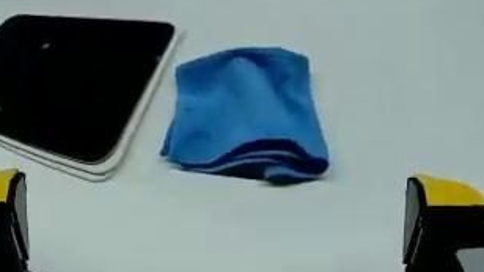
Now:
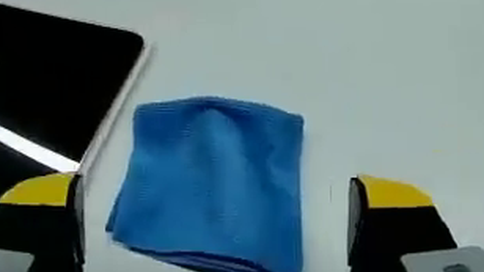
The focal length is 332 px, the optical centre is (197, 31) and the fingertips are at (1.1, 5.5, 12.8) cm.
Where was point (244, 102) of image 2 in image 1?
[264, 48]
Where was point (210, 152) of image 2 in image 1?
[240, 84]
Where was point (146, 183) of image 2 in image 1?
[192, 114]
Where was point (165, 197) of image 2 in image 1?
[209, 123]
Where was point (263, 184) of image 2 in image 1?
[285, 100]
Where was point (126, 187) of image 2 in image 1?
[176, 120]
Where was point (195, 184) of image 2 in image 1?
[232, 109]
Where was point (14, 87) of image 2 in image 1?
[57, 73]
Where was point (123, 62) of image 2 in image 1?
[158, 44]
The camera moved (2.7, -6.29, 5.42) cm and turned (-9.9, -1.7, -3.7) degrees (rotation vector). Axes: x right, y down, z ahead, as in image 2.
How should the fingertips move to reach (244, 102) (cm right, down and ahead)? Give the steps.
Same point in image 1: (264, 48)
Lens distortion: small
Corrected for the turn = (264, 48) rotated by (9.9, 1.7, 3.7) degrees = (275, -5)
Parallax in y = -5 - 102 = -107 px
Pixels from centre = -5 - 31 = -36 px
Depth = (focal length * move down - pixels from centre * move ahead) / parallax = (332 * (-6.29) - (-36) * 5.42) / (-107) = (-2088.28 - (-195.12)) / (-107) = -1893.16 / (-107) = 17.7 cm
Right of the camera = (x - centre x) * depth / focal length = (244 - 197) * 17.7 / 332 = 2.5 cm
Down from the camera = (y - centre y) * depth / focal length = (102 - 31) * 17.7 / 332 = 3.8 cm
From the fingertips = (right, down, depth) - fingertips = (2.5, 3.8, 17.7) - (1.1, 5.5, 12.8) = (1.4, -1.7, 4.9) cm
Between the fingers? no
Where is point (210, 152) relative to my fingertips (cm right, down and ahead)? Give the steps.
Same point in image 1: (240, 84)
Lens distortion: small
Corrected for the turn = (240, 84) rotated by (9.9, 1.7, 3.7) degrees = (248, 29)
Parallax in y = 29 - 152 = -123 px
Pixels from centre = 29 - 31 = -2 px
Depth = (focal length * move down - pixels from centre * move ahead) / parallax = (332 * (-6.29) - (-2) * 5.42) / (-123) = (-2088.28 - (-10.84)) / (-123) = -2077.44 / (-123) = 16.9 cm
Right of the camera ≈ 0.7 cm
Down from the camera ≈ 6.4 cm
From the fingertips = (right, down, depth) - fingertips = (0.7, 6.4, 16.9) - (1.1, 5.5, 12.8) = (-0.4, 0.9, 4.1) cm
Between the fingers? no
